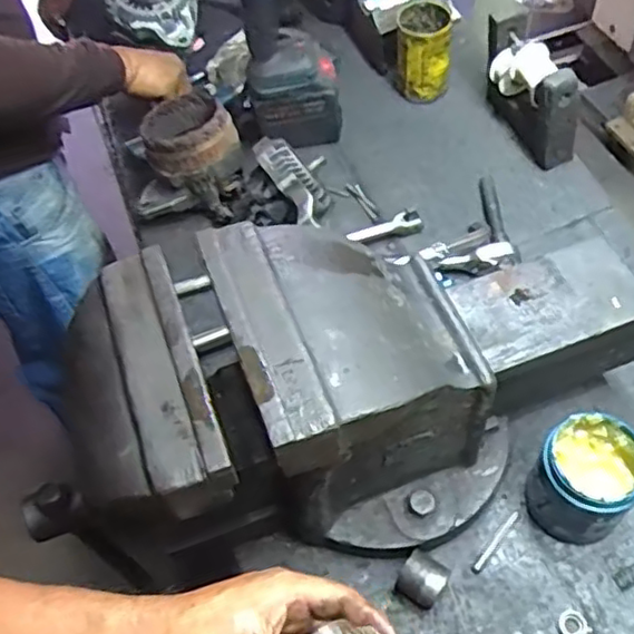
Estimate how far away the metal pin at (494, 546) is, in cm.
68.5
